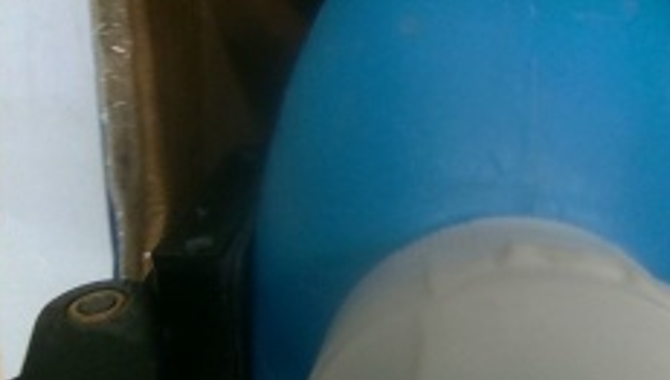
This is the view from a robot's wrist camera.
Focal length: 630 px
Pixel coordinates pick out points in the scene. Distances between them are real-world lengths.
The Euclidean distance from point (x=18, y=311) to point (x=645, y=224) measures 29.6cm.
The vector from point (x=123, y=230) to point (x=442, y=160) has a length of 3.7cm.
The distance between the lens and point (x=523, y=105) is 6.6cm.
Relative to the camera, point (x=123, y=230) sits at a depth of 7.5cm.
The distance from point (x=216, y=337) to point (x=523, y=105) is 4.4cm.
